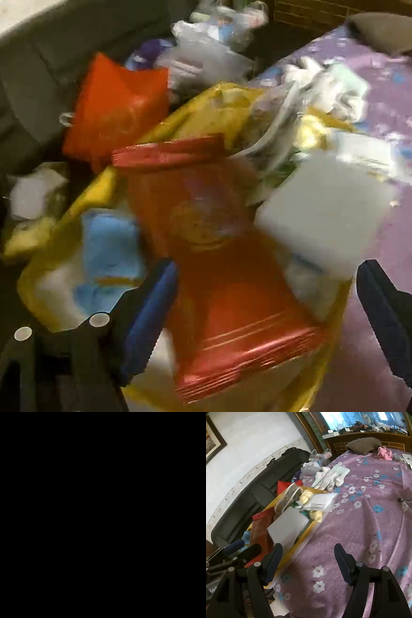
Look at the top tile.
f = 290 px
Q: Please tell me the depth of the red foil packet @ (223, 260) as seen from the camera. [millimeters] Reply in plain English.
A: The distance from the camera to the red foil packet @ (223, 260) is 143 mm.
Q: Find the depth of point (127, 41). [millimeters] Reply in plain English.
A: From the lens, point (127, 41) is about 969 mm away.
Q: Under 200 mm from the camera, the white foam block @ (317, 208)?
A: Yes
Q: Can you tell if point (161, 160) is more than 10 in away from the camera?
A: No
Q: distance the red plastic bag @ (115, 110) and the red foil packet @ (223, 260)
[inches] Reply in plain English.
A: Taking depth into account, the red plastic bag @ (115, 110) and the red foil packet @ (223, 260) are 25.1 in apart.
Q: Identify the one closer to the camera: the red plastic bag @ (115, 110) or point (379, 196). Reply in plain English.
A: The red plastic bag @ (115, 110) and point (379, 196) differ in depth, and the closer of them is point (379, 196).
